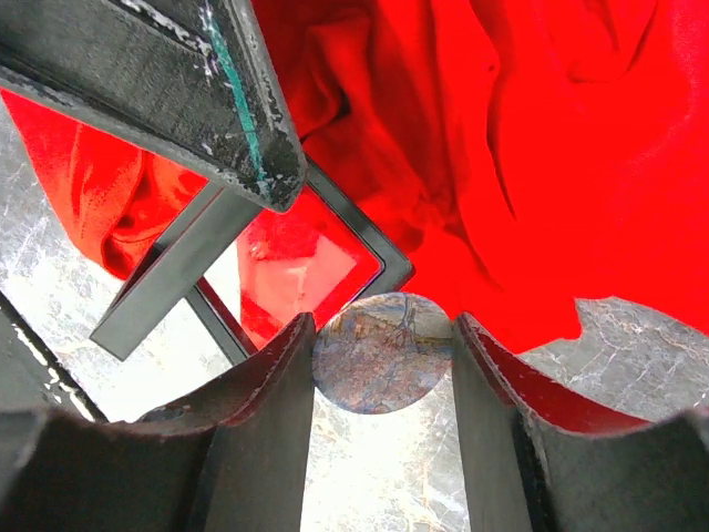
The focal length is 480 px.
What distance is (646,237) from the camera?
195 millimetres

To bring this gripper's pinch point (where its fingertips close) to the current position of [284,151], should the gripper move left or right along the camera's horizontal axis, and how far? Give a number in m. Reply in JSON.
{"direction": "left", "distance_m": 0.025}

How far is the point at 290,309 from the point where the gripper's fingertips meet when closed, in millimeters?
39

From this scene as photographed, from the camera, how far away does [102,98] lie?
97 millimetres

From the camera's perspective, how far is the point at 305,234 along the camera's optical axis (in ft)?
0.553

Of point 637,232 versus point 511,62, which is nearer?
point 511,62

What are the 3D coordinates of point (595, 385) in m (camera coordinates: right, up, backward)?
(0.109, -0.054, -0.208)

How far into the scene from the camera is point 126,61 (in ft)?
0.313

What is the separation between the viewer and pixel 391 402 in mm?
141

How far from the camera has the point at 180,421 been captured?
0.070 meters

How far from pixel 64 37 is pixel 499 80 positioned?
136mm

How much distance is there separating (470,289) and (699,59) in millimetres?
122

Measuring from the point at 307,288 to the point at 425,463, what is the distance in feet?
0.386

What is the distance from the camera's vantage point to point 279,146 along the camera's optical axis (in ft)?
0.355

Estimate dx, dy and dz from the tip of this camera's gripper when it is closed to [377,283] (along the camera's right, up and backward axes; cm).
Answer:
(-0.2, 1.2, -0.5)

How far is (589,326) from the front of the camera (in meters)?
0.207

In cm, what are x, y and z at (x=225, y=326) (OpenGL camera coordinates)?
(-4.5, -2.1, -17.4)

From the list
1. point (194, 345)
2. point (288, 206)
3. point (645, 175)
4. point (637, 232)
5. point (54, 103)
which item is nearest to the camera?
point (54, 103)

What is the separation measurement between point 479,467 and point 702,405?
161 millimetres

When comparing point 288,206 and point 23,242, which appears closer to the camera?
point 288,206

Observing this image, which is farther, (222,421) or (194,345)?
(194,345)

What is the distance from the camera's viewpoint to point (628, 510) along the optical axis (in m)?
0.043

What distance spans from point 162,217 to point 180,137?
0.472ft

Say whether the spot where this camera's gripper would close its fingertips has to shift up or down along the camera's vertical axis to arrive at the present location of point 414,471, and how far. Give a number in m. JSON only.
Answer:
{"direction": "down", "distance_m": 0.082}

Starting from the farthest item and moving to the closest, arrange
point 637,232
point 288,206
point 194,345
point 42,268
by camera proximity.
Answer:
point 42,268
point 194,345
point 637,232
point 288,206

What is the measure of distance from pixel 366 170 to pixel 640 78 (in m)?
0.116

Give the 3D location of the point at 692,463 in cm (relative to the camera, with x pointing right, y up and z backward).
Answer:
(2.6, -1.5, -3.4)
